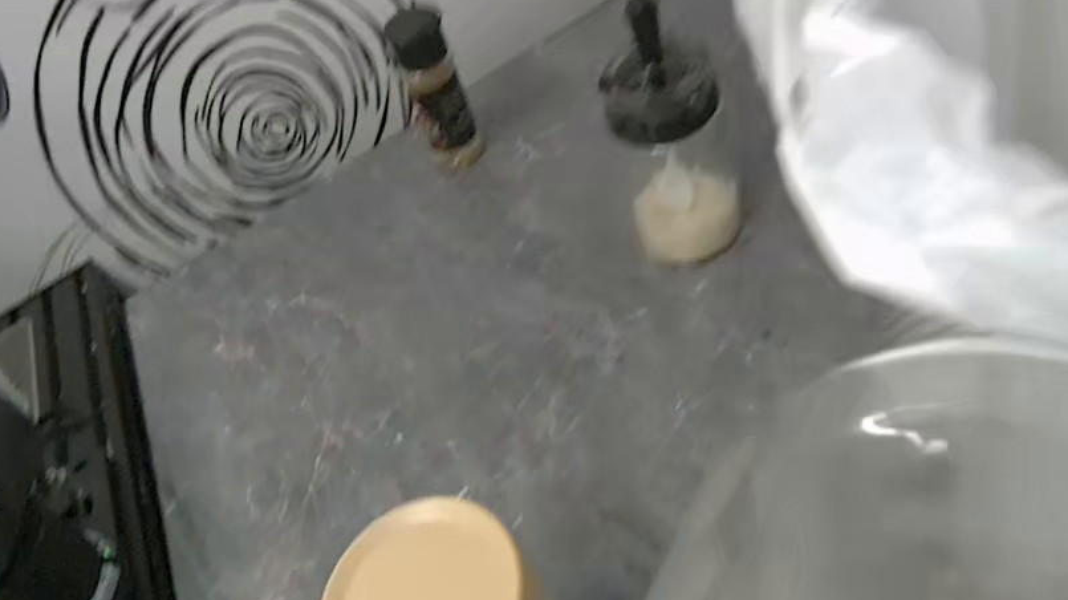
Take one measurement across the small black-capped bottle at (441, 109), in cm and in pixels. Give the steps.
True size ≈ 11.1 cm
Opposite edges: (406, 9), (462, 167)
Size in pixels = √((462 - 406)² + (167 - 9)²) = 168 px
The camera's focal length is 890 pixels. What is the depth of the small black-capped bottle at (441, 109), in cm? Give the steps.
Distance = focal length × true size / size in pixels = 890 × 11.1 / 168 = 58.8 cm
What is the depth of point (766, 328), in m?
0.48
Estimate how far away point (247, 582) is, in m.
0.49
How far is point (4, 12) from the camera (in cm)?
61.9
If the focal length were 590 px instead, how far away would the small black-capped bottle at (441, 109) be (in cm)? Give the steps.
Distance = focal length × true size / size in pixels = 590 × 11.1 / 168 = 39.0 cm
